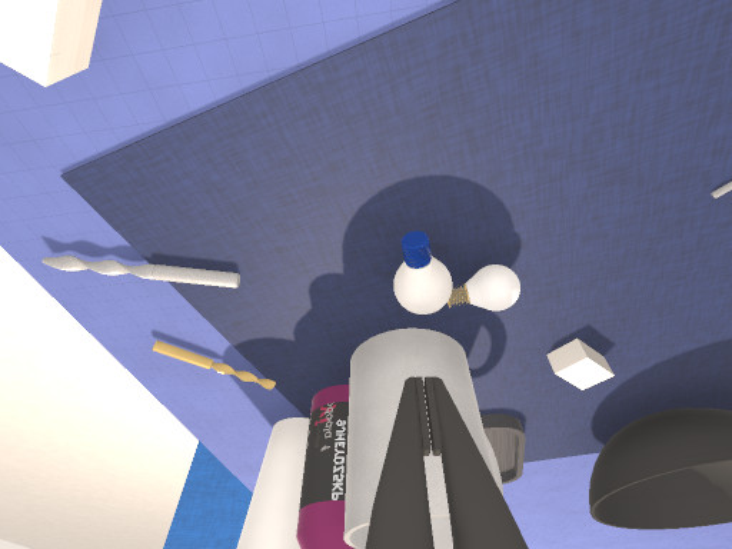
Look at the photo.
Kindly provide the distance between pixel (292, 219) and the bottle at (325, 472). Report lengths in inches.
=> 6.9
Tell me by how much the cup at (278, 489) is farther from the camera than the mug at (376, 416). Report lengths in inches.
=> 2.9
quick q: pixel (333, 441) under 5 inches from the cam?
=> No.
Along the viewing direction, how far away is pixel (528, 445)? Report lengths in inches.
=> 14.8
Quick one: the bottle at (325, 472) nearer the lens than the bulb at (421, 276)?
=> No.
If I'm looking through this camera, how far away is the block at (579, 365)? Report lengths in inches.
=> 10.0
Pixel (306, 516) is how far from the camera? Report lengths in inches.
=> 9.4
